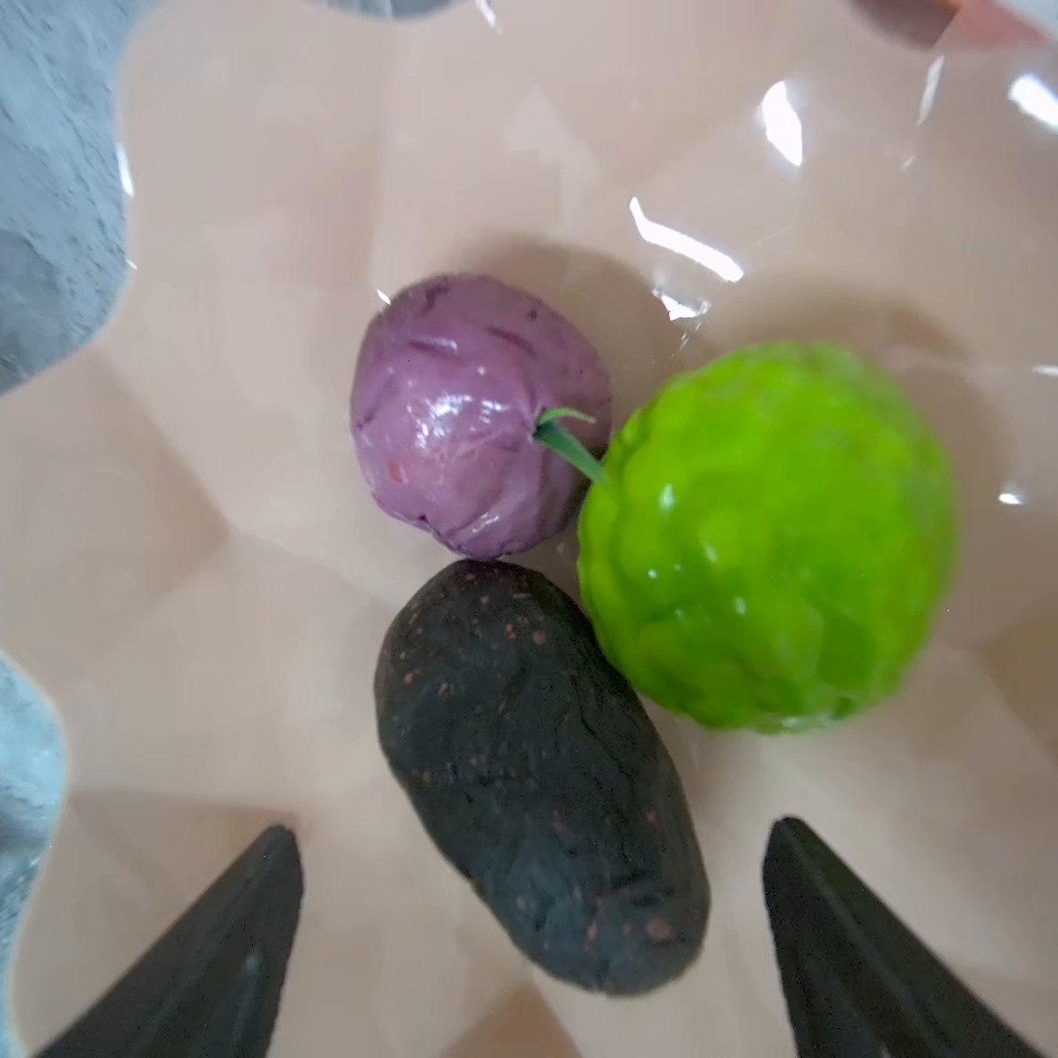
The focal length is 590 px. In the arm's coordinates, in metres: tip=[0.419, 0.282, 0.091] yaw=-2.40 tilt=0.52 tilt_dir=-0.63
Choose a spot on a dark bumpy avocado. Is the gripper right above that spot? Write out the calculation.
Dark bumpy avocado: at (528, 758)
Going straight down, the gripper lands at: (529, 812)
Error right in the image ≈ 0.000 m
Error up in the image ≈ 0.008 m
Image right, in the arm's axes = (cos(yaw), sin(yaw)) = (cos(-2.40), sin(-2.40)) = (-0.737, -0.675)
Image up, in the arm's axes = (-sin(yaw), cos(yaw)) = (0.675, -0.737)
Move = error right × image right + error up × image up = 0.000 × (-0.737, -0.675) + 0.008 × (0.675, -0.737) = (0.005, -0.006) m
New position = tip + move = (0.419, 0.282) + (0.005, -0.006) = (0.424, 0.276) m
Length of the move = √(0.005² + (-0.006)²) = 0.008 m
Lined up (within 0.02 m)? 0.008 < 0.02, so yes
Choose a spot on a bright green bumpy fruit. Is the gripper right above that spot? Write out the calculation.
Bright green bumpy fruit: at (770, 519)
Going straight down, the gripper lands at: (529, 812)
Error right in the image ≈ 0.038 m
Error up in the image ≈ 0.049 m
Image right, in the arm's axes = (cos(yaw), sin(yaw)) = (cos(-2.40), sin(-2.40)) = (-0.737, -0.675)
Image up, in the arm's axes = (-sin(yaw), cos(yaw)) = (0.675, -0.737)
Move = error right × image right + error up × image up = 0.038 × (-0.737, -0.675) + 0.049 × (0.675, -0.737) = (0.005, -0.062) m
New position = tip + move = (0.419, 0.282) + (0.005, -0.062) = (0.424, 0.220) m
Length of the move = √(0.005² + (-0.062)²) = 0.062 m
Lined up (within 0.02 m)? 0.062 ≥ 0.02, so no
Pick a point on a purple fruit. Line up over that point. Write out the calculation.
Purple fruit: at (475, 358)
Going straight down, the gripper lands at: (529, 812)
Error right in the image ≈ -0.008 m
Error up in the image ≈ 0.077 m
Image right, in the arm's axes = (cos(yaw), sin(yaw)) = (cos(-2.40), sin(-2.40)) = (-0.737, -0.675)
Image up, in the arm's axes = (-sin(yaw), cos(yaw)) = (0.675, -0.737)
Move = error right × image right + error up × image up = -0.008 × (-0.737, -0.675) + 0.077 × (0.675, -0.737) = (0.058, -0.051) m
New position = tip + move = (0.419, 0.282) + (0.058, -0.051) = (0.477, 0.231) m
Length of the move = √(0.058² + (-0.051)²) = 0.077 m
Lined up before moving (within 0.02 m)? 0.077 ≥ 0.02, so no
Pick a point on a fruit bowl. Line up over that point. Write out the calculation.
Fruit bowl: at (728, 174)
Going straight down, the gripper lands at: (529, 812)
Error right in the image ≈ 0.042 m
Error up in the image ≈ 0.120 m
Image right, in the arm's axes = (cos(yaw), sin(yaw)) = (cos(-2.40), sin(-2.40)) = (-0.737, -0.675)
Image up, in the arm's axes = (-sin(yaw), cos(yaw)) = (0.675, -0.737)
Move = error right × image right + error up × image up = 0.042 × (-0.737, -0.675) + 0.120 × (0.675, -0.737) = (0.050, -0.117) m
New position = tip + move = (0.419, 0.282) + (0.050, -0.117) = (0.469, 0.165) m
Length of the move = √(0.050² + (-0.117)²) = 0.127 m
Lined up before moving (within 0.02 m)? 0.127 ≥ 0.02, so no
